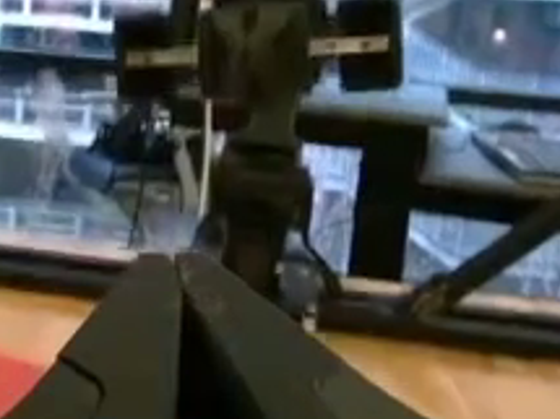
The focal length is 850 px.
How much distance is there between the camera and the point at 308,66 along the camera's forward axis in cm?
54.4

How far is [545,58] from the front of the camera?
2664 mm

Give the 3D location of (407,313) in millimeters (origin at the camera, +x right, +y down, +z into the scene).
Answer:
(103, 87, 772)

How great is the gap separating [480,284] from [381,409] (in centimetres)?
73.3

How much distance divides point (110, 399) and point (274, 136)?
56.2 centimetres

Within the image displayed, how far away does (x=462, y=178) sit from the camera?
138.3 centimetres

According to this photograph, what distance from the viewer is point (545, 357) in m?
0.76

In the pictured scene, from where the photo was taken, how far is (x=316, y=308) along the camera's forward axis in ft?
2.49

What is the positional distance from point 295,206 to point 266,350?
59.0 cm

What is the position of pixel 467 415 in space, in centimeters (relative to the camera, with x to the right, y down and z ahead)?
(12.3, 14.1, 63.9)

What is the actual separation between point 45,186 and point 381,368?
2174 millimetres

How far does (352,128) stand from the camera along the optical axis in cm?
139.9

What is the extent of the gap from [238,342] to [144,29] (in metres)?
0.50

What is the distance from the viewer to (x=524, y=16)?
8.643 feet

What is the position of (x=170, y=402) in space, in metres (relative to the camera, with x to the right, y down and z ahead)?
(-0.009, 0.016, 0.070)

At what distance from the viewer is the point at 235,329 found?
0.08 metres

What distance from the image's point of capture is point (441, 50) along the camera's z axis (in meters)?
2.65
